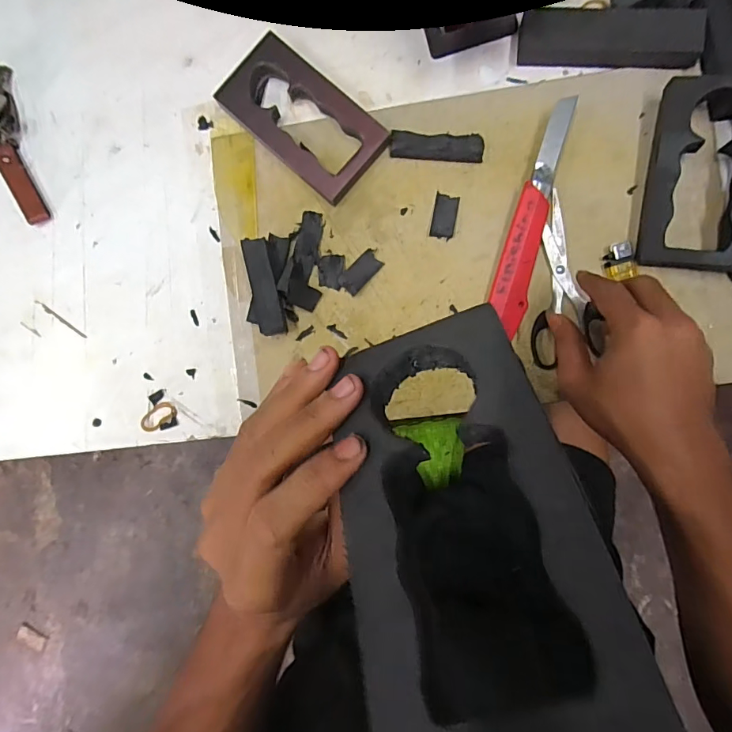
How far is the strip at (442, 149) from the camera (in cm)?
40.7
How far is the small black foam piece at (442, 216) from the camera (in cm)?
40.8
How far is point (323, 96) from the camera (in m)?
0.398
